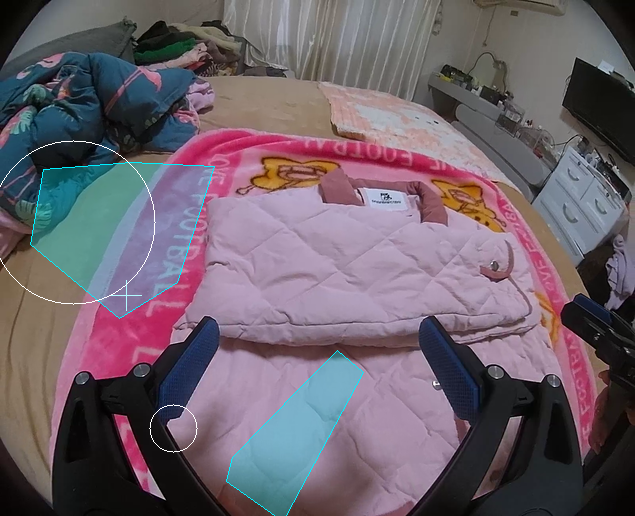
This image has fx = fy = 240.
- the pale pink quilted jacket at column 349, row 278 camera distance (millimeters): 233
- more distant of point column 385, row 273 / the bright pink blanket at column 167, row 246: bright pink blanket at column 167, row 246
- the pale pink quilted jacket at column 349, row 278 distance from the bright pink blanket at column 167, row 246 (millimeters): 265
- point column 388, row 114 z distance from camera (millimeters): 941
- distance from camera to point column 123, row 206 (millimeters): 360
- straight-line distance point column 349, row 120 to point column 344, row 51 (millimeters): 1866
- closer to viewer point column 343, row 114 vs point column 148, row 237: point column 148, row 237
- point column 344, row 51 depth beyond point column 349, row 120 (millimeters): 1045
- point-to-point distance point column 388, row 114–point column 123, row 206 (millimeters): 1054
